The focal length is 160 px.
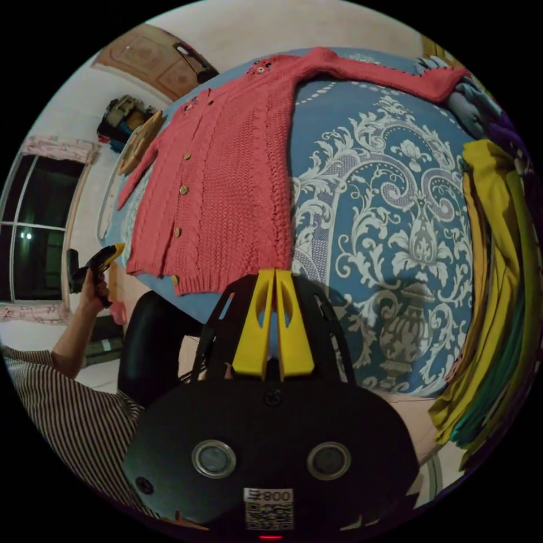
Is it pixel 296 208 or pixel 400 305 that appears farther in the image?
pixel 296 208

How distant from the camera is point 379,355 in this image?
151mm

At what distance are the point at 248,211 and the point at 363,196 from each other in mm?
159

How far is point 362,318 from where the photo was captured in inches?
6.44

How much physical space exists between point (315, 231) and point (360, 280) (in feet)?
0.274

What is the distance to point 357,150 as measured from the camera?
0.167 meters

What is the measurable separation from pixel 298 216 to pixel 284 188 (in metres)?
0.043

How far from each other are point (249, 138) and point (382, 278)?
304 mm

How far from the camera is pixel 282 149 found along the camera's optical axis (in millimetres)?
197

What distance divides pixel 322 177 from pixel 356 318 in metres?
0.193

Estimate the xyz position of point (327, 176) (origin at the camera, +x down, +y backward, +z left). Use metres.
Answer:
(-0.140, -0.188, -0.082)

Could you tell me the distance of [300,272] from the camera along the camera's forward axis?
0.657 ft

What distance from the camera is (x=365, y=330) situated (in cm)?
16.1

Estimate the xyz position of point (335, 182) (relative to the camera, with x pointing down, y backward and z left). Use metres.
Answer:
(-0.129, -0.183, -0.091)

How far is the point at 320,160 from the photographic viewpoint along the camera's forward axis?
191mm

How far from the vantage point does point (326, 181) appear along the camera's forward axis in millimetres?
188

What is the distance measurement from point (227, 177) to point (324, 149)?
0.530 feet

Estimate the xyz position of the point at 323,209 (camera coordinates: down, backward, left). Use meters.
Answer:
(-0.088, -0.191, -0.072)

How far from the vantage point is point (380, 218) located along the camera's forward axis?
0.159 metres
